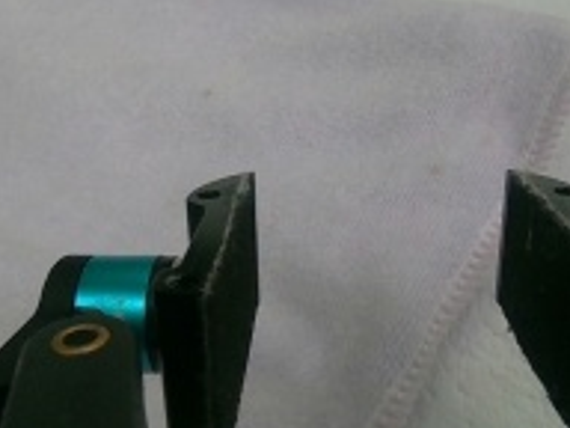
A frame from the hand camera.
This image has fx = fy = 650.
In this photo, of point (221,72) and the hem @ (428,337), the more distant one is point (221,72).
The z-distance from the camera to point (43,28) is 236 millimetres.
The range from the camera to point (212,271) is 76 millimetres.
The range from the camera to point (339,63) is 199 millimetres.
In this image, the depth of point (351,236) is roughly 160 millimetres.
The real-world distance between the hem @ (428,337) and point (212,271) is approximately 80 millimetres.
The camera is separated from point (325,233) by 163 millimetres.
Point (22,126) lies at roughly 205 millimetres from the camera.
